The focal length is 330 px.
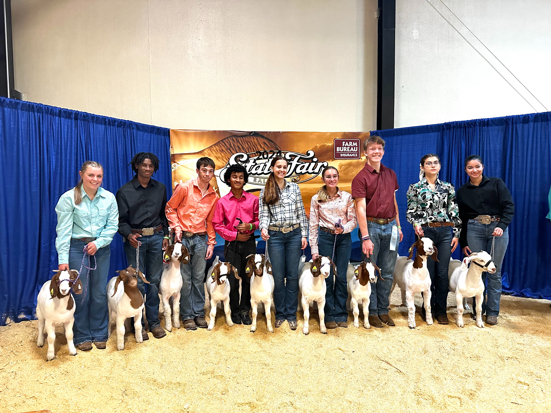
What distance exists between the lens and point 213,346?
11.0 feet

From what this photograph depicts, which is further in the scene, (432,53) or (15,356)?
(432,53)

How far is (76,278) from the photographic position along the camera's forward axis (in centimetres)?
298

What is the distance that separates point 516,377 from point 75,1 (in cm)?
830

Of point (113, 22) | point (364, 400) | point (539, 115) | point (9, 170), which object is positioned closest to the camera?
point (364, 400)

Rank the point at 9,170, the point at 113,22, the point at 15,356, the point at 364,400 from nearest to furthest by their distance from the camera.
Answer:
the point at 364,400 < the point at 15,356 < the point at 9,170 < the point at 113,22

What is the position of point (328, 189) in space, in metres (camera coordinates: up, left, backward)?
(0.19, -0.59, -3.64)

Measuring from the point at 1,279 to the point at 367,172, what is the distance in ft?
14.1

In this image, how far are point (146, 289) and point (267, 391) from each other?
2.13m

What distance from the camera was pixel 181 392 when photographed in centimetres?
259

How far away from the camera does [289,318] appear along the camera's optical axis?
384 cm

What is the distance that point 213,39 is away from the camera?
243 inches

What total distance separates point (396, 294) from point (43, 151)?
5.21 meters

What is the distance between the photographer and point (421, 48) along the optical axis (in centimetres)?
646

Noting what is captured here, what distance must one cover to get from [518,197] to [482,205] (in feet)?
4.77

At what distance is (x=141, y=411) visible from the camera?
2.37 m

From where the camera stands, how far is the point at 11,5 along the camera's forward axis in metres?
6.09

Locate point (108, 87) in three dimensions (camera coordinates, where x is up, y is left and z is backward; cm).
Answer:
(218, 307, -604)

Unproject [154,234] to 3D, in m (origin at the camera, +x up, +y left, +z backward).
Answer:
(-0.30, 1.29, -3.51)

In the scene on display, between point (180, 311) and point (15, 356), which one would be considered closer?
point (15, 356)

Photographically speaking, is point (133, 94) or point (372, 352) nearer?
point (372, 352)

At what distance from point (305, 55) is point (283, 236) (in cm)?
433

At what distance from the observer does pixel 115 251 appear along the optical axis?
4953mm
